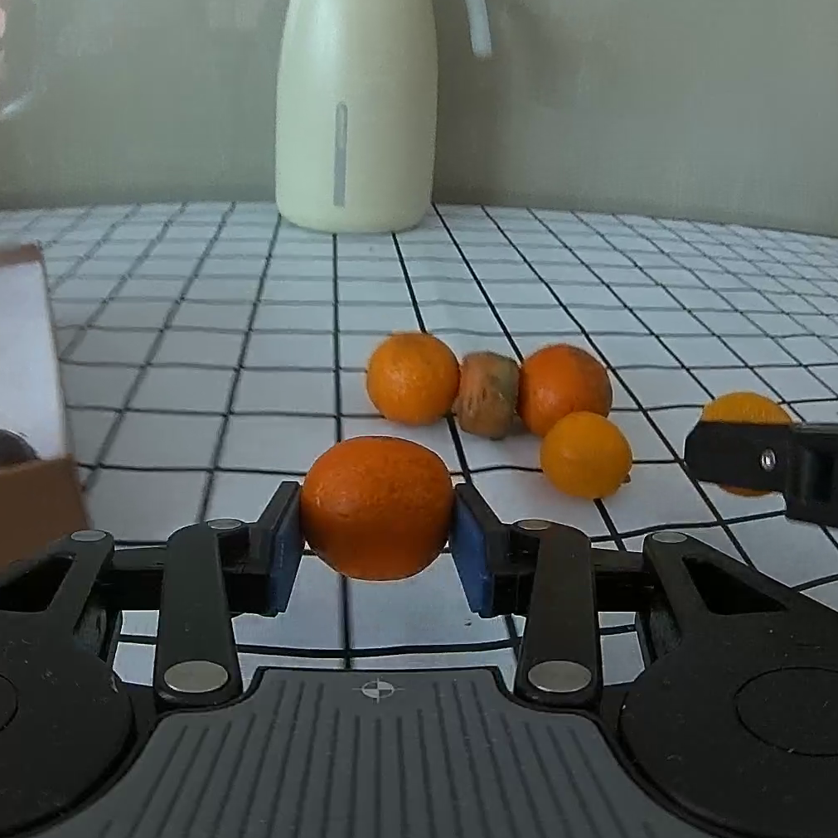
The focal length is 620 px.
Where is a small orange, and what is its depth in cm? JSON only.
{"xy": [587, 452], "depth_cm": 20.7}
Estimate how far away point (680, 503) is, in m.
0.213
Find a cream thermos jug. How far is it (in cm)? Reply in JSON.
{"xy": [356, 84], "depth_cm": 43.1}
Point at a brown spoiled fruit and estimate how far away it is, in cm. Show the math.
Location: (489, 393)
Endpoints: (486, 351), (486, 438)
Size in the image = 438 − 351 = 87 px
True size ≈ 3.4 cm
Distance from the camera = focal length × true size / size in the image = 620 × 3.4 / 87 = 24.2 cm
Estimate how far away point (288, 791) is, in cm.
4.4
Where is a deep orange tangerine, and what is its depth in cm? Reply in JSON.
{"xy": [377, 506], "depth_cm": 12.8}
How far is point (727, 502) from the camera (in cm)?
21.2
